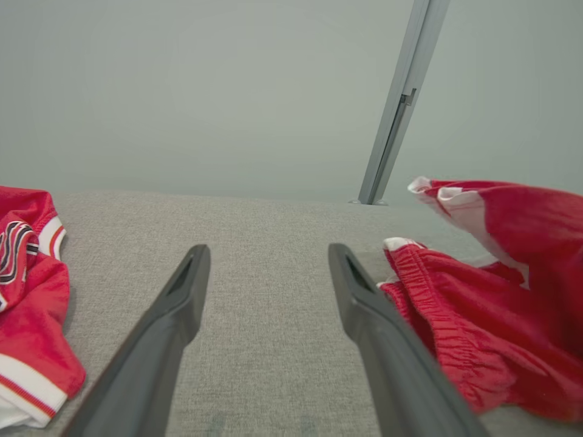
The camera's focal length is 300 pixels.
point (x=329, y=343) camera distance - 202 mm
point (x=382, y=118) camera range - 668 mm
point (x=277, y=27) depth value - 554 mm
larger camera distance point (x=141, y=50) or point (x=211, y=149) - point (x=211, y=149)
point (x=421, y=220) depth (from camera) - 406 mm
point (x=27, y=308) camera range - 167 mm
